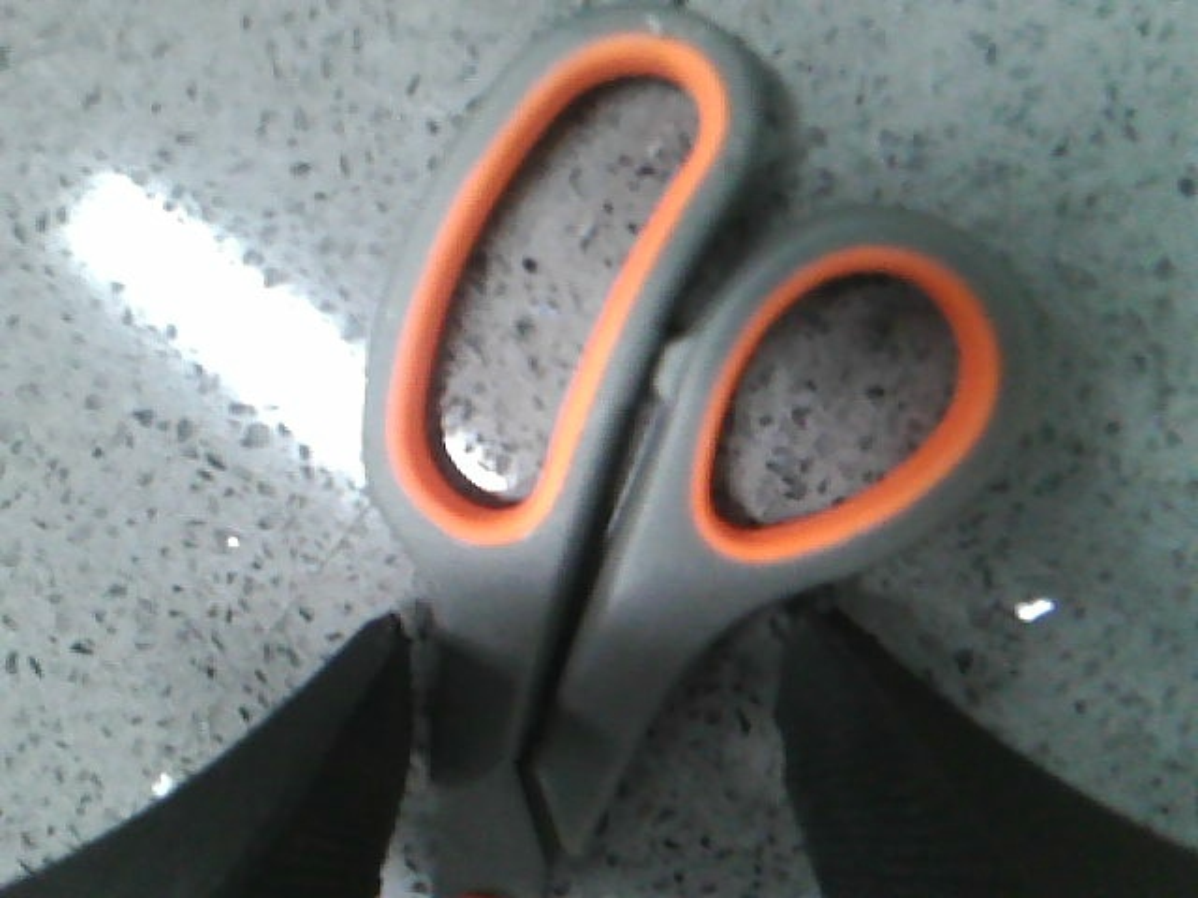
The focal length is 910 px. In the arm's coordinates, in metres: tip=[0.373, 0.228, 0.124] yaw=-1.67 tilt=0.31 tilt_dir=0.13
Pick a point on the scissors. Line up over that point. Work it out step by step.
Scissors: at (581, 593)
Spot straight below the gripper: (611, 678)
Gap right in the picture ≈ -0.004 m
Gap up in the picture ≈ 0.011 m
Picture right, in the arm's axes = (cos(yaw), sin(yaw)) = (cos(-1.67), sin(-1.67)) = (-0.099, -0.995)
Picture up, in the arm's axes = (-sin(yaw), cos(yaw)) = (0.995, -0.099)
Move = gap right × picture right + gap up × picture up = -0.004 × (-0.099, -0.995) + 0.011 × (0.995, -0.099) = (0.011, 0.003) m
Goal = tip + move = (0.373, 0.228) + (0.011, 0.003) = (0.384, 0.231) m
Distance to move = √(0.011² + 0.003²) = 0.011 m
Lined up before the move (within 0.02 m)? 0.011 < 0.02, so yes
